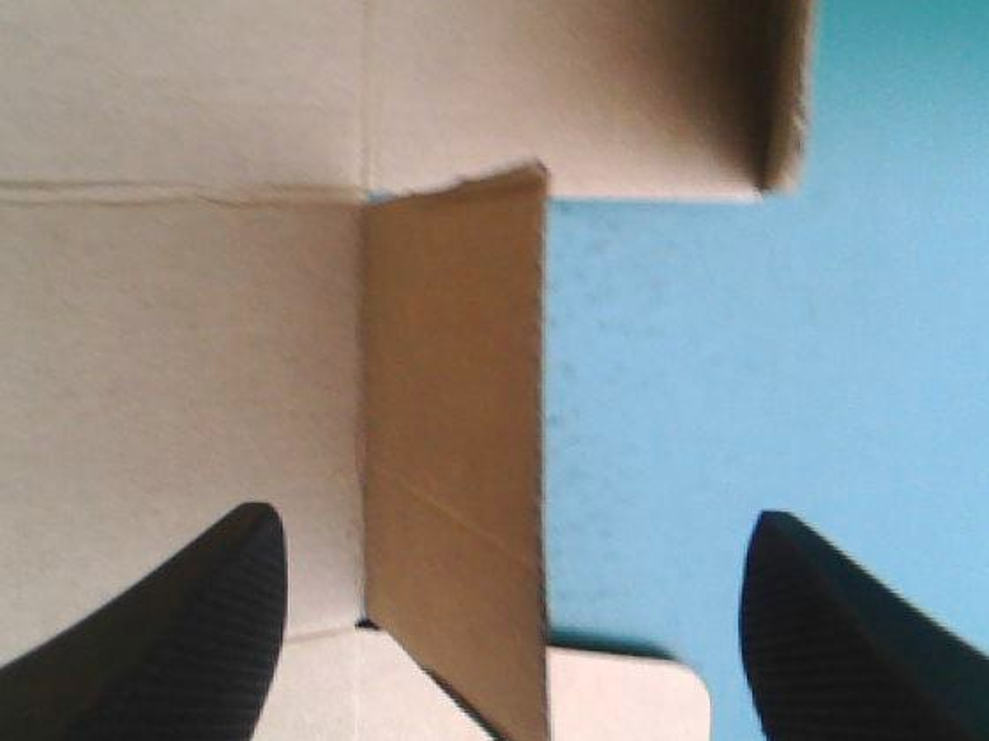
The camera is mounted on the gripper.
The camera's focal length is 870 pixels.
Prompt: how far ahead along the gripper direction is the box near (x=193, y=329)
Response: I'd say 6.7 cm.

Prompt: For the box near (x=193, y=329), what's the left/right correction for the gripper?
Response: It comes to 6.6 cm to the left.

